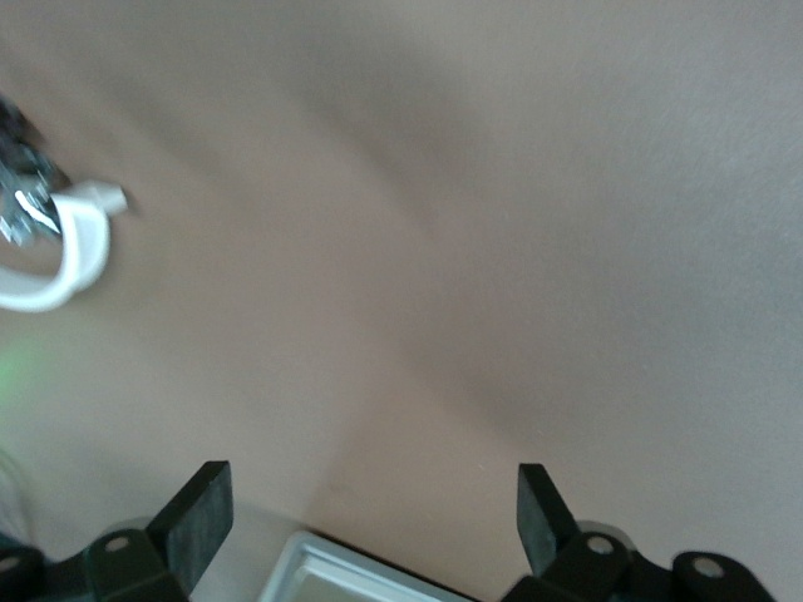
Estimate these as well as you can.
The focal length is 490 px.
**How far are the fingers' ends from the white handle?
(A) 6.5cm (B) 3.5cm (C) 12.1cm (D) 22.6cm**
D

